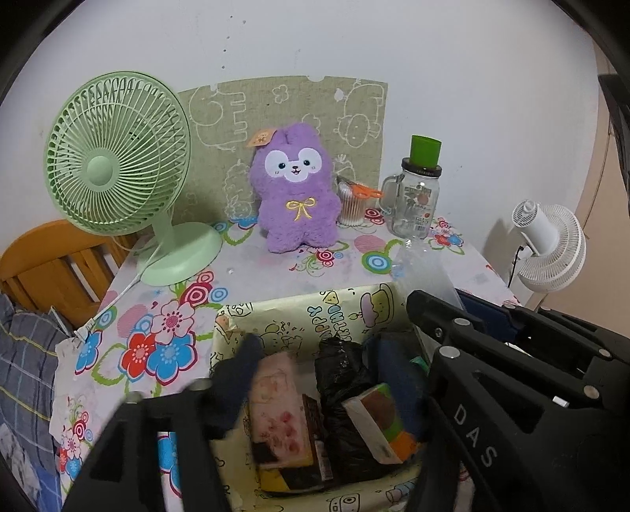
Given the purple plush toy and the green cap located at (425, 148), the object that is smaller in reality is the green cap.
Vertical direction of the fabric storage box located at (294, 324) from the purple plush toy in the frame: down
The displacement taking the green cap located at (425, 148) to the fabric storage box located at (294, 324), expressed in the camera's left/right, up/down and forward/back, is 192 millimetres to the left, 244 millimetres down and 129 millimetres back.
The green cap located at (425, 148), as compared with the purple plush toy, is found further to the right in the image.
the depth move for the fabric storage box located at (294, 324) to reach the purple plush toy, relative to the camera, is farther
